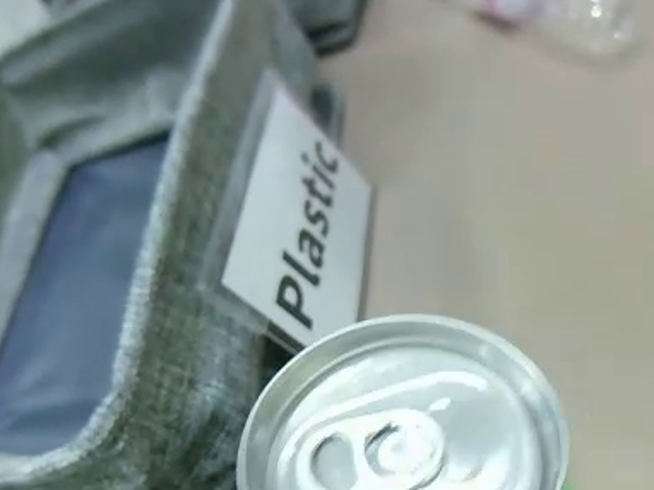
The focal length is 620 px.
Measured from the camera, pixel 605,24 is 36.2 cm away.
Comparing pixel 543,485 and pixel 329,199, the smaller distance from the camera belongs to pixel 543,485.
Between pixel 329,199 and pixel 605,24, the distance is 23.0 cm.
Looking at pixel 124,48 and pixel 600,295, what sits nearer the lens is pixel 600,295.
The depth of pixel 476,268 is 27.0 cm.
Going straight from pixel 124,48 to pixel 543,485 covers 36.2 cm.
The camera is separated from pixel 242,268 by 21.7 cm.
